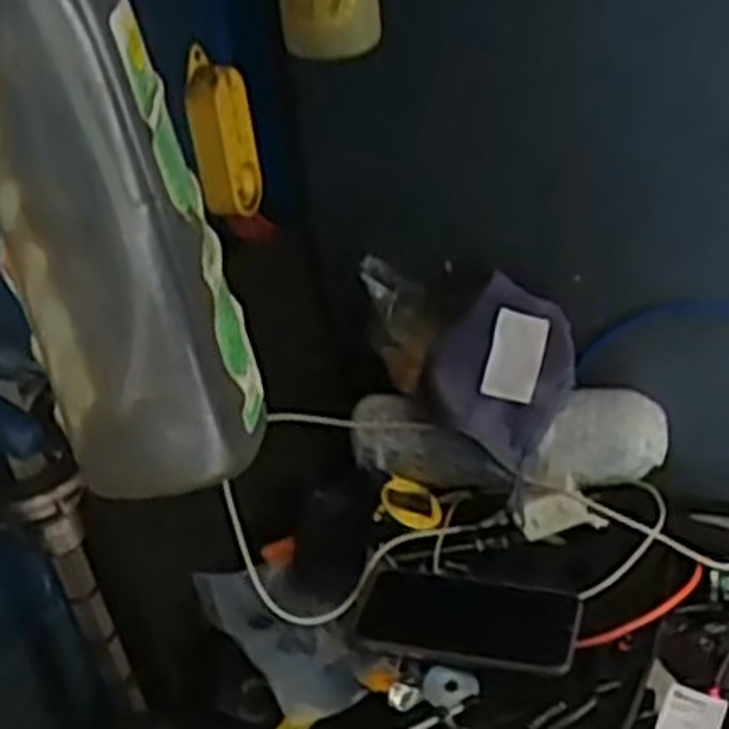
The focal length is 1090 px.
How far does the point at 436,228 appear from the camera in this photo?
0.87 metres

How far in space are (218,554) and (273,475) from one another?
0.11 metres

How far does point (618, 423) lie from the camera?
2.783 feet

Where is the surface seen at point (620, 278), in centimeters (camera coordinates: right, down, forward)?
(20.2, -6.7, 86.4)

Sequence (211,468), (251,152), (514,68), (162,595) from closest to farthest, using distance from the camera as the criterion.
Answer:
(211,468), (514,68), (162,595), (251,152)

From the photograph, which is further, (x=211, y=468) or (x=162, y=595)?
(x=162, y=595)

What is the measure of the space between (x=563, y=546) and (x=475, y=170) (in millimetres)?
293

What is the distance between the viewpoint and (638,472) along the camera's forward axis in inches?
33.57

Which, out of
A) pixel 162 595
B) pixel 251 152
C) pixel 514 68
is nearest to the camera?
pixel 514 68

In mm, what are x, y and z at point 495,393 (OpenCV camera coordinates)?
(102, 22, 844)

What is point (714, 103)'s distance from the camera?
640 millimetres

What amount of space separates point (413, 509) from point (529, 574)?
10.8cm

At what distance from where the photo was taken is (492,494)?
90.3 cm

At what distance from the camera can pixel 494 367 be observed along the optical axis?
0.87 metres

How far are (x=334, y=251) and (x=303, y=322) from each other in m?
0.08

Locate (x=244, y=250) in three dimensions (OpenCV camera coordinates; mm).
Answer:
(-90, -86, 842)

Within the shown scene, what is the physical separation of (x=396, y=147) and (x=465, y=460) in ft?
0.81

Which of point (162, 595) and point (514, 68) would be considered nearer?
point (514, 68)

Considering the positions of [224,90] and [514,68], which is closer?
[514,68]

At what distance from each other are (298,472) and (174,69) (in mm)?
312

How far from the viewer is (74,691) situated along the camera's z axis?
694mm

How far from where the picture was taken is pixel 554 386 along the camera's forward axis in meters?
0.86

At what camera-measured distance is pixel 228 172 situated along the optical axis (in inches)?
32.26
